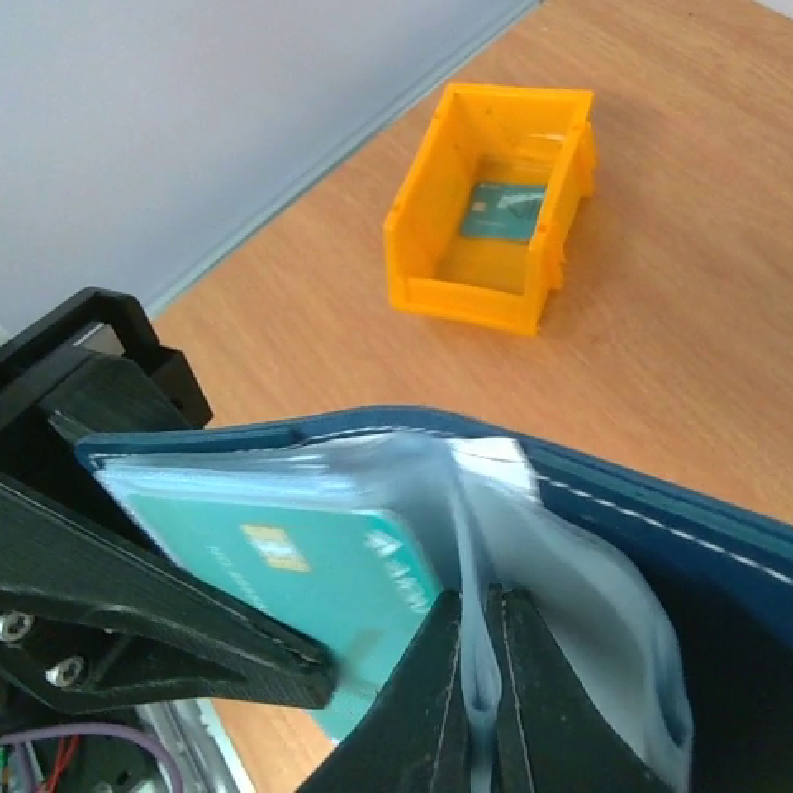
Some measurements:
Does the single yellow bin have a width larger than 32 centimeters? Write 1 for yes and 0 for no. 0
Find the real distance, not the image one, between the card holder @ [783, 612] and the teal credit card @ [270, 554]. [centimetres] 7.4 centimeters
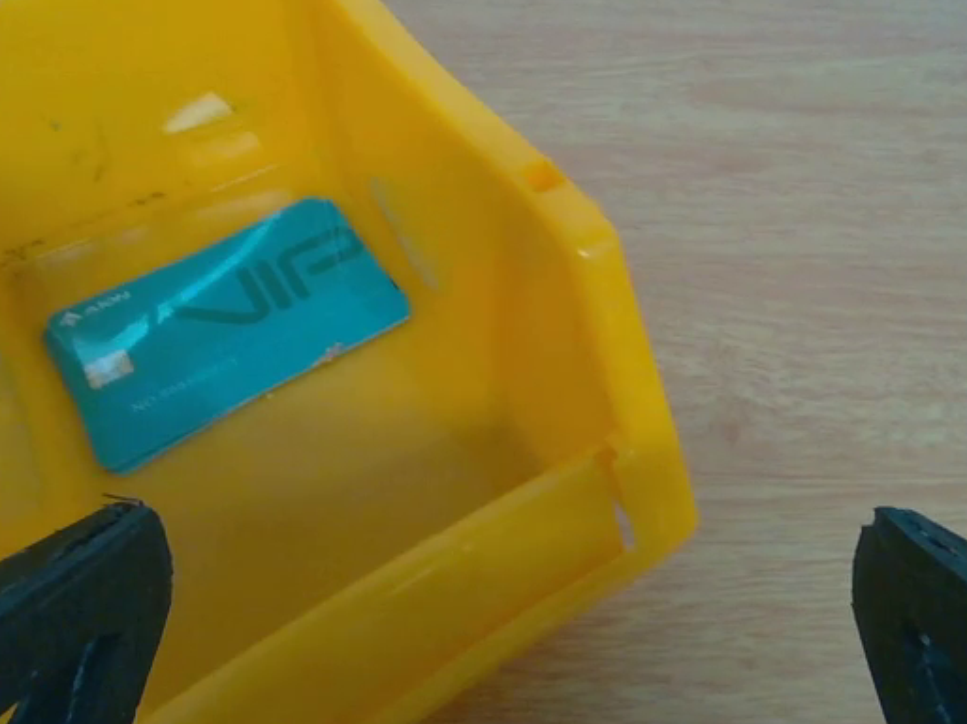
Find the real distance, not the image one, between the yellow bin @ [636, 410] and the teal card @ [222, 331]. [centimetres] 12.1 centimeters
